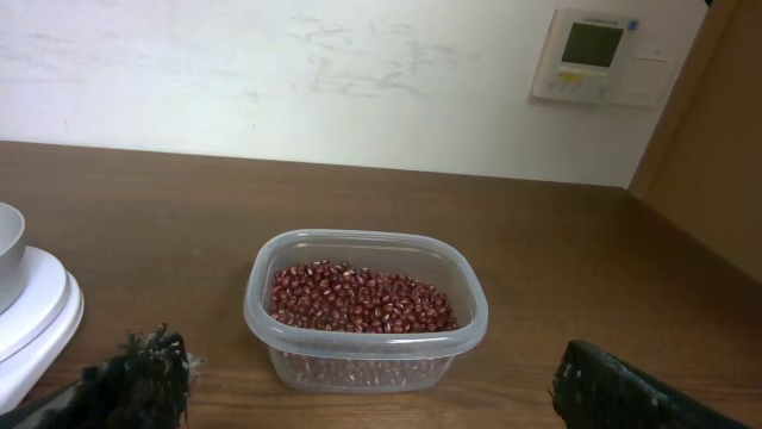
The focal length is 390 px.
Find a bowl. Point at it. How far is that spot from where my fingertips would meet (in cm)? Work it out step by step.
Where the fingertips would meet: at (376, 356), depth ≈ 9.5 cm
Bowl: at (345, 362), depth ≈ 24.2 cm
Forward = object depth - fingertip depth = 24.2 - 9.5 = 14.7 cm
Right of the fingertips ≈ -2.0 cm
Down from the fingertips ≈ 5.8 cm
Distance = √(forward² + right² + down²) = √(14.7² + (-2.0)² + 5.8²) = 15.9 cm
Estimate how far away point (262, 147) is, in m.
0.593
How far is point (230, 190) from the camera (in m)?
0.508
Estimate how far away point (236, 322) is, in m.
0.316
